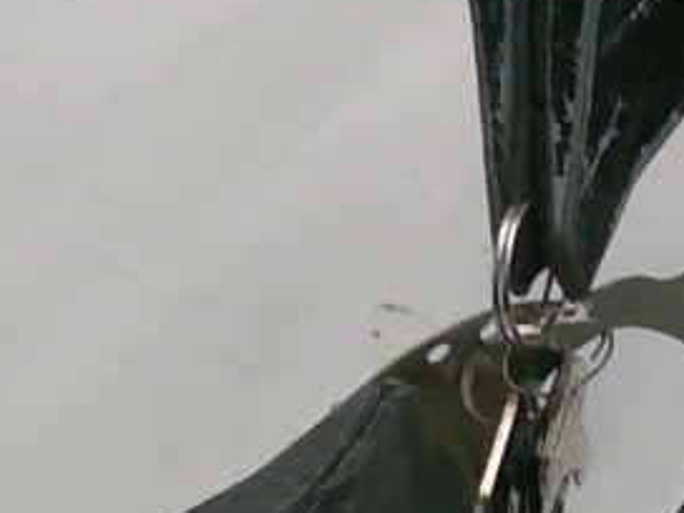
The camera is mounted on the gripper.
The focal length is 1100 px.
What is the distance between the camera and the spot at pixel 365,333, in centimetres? The distance from the camera to the spot at pixel 365,333 is 52 cm.
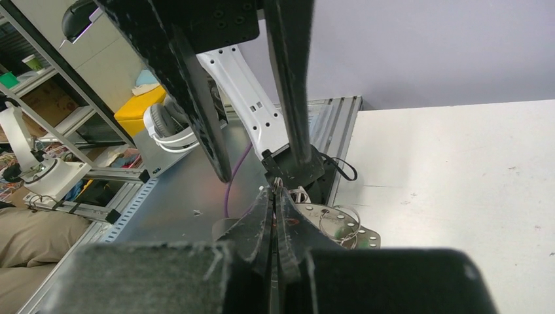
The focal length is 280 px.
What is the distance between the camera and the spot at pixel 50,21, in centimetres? The distance from the camera to the spot at pixel 50,21 is 196 cm.
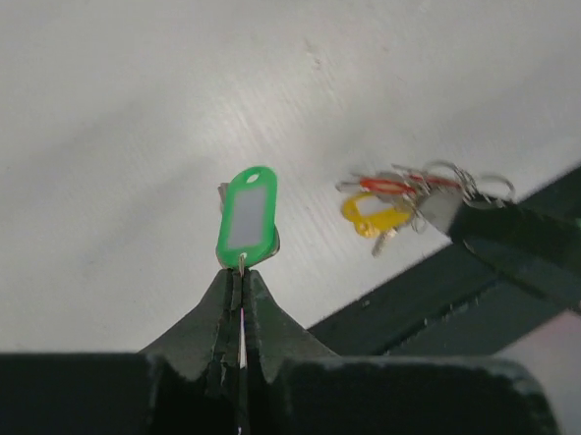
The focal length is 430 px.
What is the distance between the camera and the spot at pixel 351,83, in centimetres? The distance from the camera to the spot at pixel 351,83 is 34 cm.
